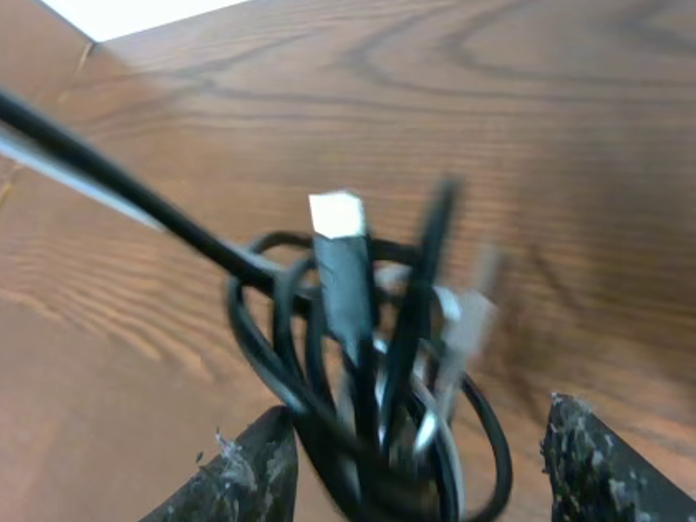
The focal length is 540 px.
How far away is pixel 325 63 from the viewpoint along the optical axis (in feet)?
1.389

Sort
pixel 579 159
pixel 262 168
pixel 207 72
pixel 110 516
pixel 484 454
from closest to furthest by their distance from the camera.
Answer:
pixel 484 454 < pixel 579 159 < pixel 110 516 < pixel 262 168 < pixel 207 72

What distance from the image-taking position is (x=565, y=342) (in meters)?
0.226

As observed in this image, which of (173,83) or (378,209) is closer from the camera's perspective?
(378,209)

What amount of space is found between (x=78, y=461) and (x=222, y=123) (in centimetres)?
28.3

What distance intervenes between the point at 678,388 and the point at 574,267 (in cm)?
6.8

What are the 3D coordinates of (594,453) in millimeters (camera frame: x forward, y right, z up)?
(72, 35, -27)

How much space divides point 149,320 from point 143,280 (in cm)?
4.3

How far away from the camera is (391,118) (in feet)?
1.155

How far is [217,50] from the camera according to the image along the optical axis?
0.540 m

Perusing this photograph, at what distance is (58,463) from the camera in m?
0.411

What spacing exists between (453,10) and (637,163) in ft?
0.612

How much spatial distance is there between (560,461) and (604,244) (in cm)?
17.9

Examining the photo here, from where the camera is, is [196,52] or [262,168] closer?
[262,168]

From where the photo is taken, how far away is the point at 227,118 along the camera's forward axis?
1.556ft

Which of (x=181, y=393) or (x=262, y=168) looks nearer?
(x=181, y=393)

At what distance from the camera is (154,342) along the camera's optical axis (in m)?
0.403

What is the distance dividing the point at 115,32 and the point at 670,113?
2.268 ft

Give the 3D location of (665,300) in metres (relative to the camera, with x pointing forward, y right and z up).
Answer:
(0.207, 0.130, -0.016)

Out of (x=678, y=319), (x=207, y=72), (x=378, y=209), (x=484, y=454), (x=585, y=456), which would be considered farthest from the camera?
(x=207, y=72)

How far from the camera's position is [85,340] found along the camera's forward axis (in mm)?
460

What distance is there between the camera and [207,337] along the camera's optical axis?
36.9 cm

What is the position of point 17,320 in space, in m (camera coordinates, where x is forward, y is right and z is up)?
(0.547, -0.313, -0.057)
